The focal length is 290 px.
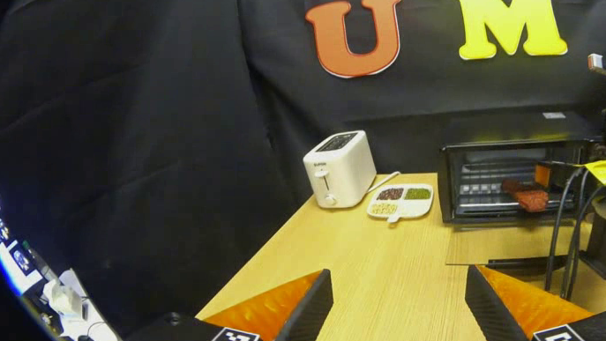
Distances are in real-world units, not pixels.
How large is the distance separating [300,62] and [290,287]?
0.81 meters

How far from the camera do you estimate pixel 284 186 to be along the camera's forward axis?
3.222 feet

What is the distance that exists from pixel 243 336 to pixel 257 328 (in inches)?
0.58

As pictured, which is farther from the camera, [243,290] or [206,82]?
[206,82]

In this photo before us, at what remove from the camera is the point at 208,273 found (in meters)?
0.82

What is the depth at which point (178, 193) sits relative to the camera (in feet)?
2.46

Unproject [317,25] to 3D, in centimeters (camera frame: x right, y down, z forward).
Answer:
(1.2, -49.4, 75.5)

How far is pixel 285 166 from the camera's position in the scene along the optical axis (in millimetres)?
977

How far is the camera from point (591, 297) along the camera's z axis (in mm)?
197

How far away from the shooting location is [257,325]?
0.10m

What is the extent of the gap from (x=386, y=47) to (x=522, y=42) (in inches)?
15.84

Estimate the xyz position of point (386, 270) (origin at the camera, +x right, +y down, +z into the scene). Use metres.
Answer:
(0.133, 0.198, 0.445)

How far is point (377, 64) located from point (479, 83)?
1.003 ft

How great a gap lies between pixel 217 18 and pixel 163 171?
1.672 ft

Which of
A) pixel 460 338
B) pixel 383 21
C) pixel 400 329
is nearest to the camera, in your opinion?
pixel 460 338

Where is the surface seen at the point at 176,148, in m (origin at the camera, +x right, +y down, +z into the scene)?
(-0.361, -0.061, 0.732)

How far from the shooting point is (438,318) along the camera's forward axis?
0.31 m

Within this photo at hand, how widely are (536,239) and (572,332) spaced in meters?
0.46

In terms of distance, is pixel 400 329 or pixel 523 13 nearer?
pixel 400 329

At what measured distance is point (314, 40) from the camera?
781 mm

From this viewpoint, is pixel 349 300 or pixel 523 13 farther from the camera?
pixel 523 13

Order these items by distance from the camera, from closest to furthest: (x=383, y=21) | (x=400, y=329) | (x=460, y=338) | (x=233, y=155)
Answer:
(x=460, y=338) < (x=400, y=329) < (x=383, y=21) < (x=233, y=155)

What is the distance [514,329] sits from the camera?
64 mm
